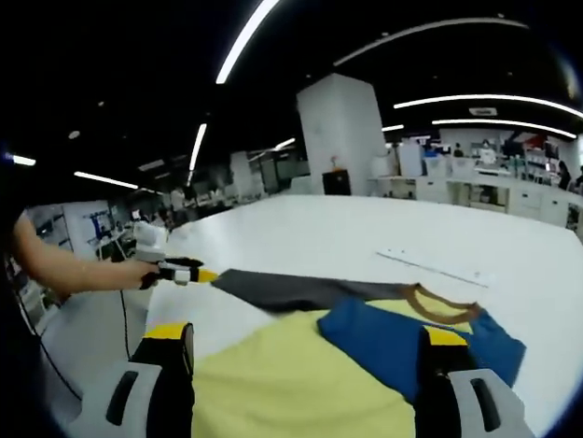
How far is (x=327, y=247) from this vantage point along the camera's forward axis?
1.823 feet

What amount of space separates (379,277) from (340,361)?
21.4 cm

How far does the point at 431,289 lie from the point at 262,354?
302mm

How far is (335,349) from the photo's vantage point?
0.662 ft

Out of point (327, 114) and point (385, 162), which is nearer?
point (385, 162)

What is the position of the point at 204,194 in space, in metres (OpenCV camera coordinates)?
(-2.246, -0.658, 4.769)

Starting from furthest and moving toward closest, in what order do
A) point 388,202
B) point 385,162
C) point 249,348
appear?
point 385,162, point 388,202, point 249,348

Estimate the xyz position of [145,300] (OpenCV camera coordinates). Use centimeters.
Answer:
(-43.1, 22.3, 42.3)

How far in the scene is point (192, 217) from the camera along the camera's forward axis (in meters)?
4.54

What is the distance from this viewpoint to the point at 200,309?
1.170 feet

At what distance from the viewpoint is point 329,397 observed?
138 mm

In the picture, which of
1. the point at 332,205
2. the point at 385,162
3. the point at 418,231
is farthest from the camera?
the point at 385,162

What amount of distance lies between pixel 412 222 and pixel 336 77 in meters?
3.07

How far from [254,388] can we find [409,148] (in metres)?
2.56

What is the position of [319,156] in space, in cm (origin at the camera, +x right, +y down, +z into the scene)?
(46.9, -107.6, 325.1)

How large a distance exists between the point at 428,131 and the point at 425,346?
5684 millimetres

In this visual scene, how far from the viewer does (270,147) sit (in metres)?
5.10

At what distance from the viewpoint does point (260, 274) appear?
0.46 meters

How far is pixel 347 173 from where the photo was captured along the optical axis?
2.67 meters

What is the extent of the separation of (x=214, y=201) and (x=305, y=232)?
4645 millimetres

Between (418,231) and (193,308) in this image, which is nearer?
(193,308)

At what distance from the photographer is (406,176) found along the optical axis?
6.932ft
